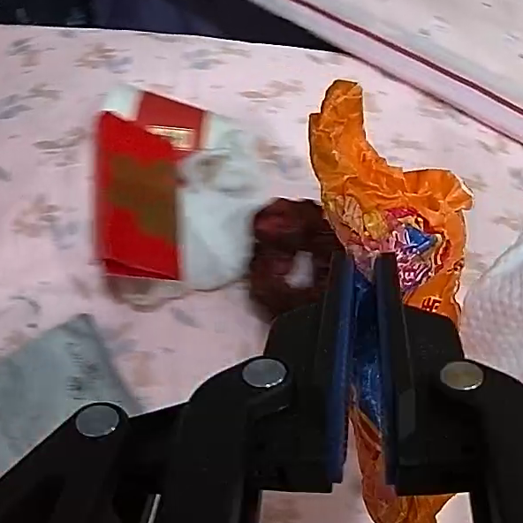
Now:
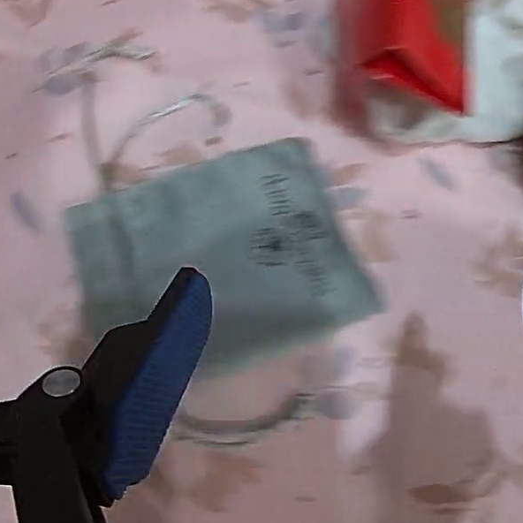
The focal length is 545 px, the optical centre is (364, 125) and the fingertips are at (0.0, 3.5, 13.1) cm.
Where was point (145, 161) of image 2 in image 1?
out of view
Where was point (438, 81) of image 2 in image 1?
[145, 269]
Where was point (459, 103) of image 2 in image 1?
[174, 273]
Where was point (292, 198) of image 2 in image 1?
[84, 356]
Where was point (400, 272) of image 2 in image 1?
[163, 390]
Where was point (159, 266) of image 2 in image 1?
[14, 411]
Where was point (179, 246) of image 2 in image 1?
[24, 397]
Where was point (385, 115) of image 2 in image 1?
[131, 289]
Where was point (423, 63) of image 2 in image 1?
[129, 261]
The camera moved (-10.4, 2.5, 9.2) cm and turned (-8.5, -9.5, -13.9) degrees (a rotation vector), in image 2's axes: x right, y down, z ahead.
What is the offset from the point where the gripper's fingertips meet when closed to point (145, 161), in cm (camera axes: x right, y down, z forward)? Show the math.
Same point in image 1: out of view, so can't triangulate
Estimated depth ≈ 19.3 cm
Right of the camera ≈ -8.2 cm
Down from the camera ≈ 1.3 cm
Offset = (right, down, depth) - fingertips = (-8.2, 1.3, 19.3) - (0.0, 3.5, 13.1) = (-8.2, -2.2, 6.2) cm
If I closed now, would that point be between the fingertips? no
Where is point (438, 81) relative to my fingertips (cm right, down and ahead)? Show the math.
Same point in image 1: (145, 269)
Lens distortion: too large to triangulate
Estimated depth ≈ 19.0 cm
Right of the camera = (x - centre x) × depth / focal length = (438 - 364) × 19.0 / 545 = 2.6 cm
Down from the camera = (y - centre y) × depth / focal length = (81 - 125) × 19.0 / 545 = -1.5 cm
Offset = (right, down, depth) - fingertips = (2.6, -1.5, 19.0) - (0.0, 3.5, 13.1) = (2.6, -5.0, 5.9) cm
If I closed now, would that point be between the fingertips? no
